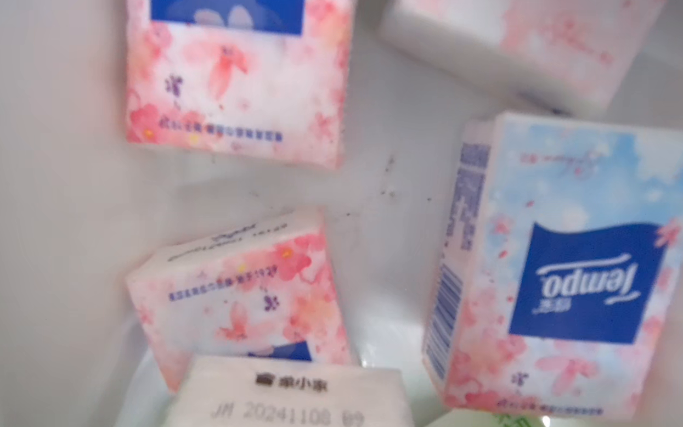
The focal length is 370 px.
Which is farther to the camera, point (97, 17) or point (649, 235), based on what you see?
point (649, 235)

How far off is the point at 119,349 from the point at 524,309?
0.341 ft

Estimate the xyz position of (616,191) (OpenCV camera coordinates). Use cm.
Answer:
(6.2, -0.4, 9.2)

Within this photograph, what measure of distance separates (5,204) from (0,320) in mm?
18

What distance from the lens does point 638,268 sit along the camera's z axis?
3.78 inches

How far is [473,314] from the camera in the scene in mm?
98

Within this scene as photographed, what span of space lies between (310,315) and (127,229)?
0.051 m

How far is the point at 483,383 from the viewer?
0.100 m

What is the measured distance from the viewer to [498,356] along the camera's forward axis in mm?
98

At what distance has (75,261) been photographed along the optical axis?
0.072m

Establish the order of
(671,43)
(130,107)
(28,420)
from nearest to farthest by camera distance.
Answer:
(28,420)
(130,107)
(671,43)

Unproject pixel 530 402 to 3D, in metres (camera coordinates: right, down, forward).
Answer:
(0.050, 0.047, 0.102)

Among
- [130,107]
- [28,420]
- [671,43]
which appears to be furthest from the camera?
[671,43]

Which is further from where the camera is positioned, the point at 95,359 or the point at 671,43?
the point at 671,43

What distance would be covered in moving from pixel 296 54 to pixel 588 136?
6.7 cm

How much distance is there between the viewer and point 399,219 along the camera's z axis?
0.387 ft

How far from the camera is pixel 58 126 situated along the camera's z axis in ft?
0.216

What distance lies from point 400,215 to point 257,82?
0.059m

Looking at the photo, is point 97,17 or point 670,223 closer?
point 97,17

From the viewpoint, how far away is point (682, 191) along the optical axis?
0.094m

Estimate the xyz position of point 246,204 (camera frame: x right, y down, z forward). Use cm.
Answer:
(-3.0, -0.2, 11.3)

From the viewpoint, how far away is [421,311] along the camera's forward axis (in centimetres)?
12.5

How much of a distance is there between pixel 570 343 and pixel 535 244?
0.027m
